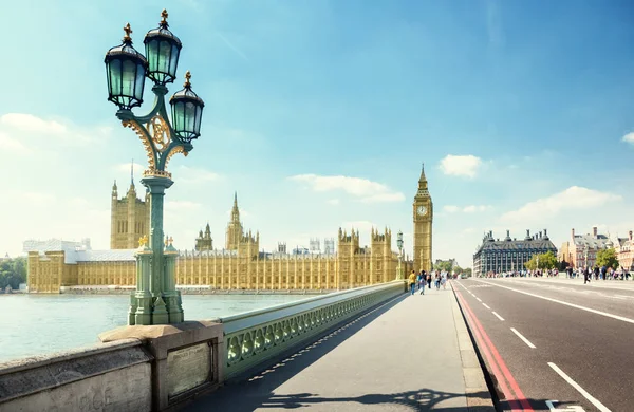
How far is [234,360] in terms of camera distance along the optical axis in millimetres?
8414

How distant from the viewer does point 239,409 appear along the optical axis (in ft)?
21.3

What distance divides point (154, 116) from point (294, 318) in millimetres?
6451

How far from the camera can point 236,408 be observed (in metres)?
6.55

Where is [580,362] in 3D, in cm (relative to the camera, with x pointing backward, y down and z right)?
(-934, 305, 512)

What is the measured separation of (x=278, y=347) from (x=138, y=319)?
14.6 ft

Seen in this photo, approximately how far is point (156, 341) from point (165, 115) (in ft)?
11.5

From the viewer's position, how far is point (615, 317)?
16641 millimetres

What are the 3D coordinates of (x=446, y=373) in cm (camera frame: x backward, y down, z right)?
(-852, 297, 230)

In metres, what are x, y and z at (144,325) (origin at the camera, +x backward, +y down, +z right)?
(-6.55, 1.63, -2.35)

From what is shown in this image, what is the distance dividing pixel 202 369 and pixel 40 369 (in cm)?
297

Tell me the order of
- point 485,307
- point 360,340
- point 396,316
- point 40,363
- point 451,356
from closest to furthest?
point 40,363
point 451,356
point 360,340
point 396,316
point 485,307

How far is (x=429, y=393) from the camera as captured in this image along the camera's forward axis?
7168mm

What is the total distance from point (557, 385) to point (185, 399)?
19.1 feet

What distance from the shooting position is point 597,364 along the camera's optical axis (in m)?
9.10

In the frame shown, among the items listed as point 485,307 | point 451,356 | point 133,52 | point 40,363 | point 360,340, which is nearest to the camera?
point 40,363

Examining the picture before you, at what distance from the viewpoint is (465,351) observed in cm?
1043

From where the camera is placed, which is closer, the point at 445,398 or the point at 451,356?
the point at 445,398

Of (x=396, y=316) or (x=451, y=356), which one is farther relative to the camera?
(x=396, y=316)

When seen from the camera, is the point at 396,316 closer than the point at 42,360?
No

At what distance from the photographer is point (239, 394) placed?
7.27 metres

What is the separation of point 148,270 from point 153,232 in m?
0.60

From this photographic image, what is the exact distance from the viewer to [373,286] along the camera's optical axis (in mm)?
26734
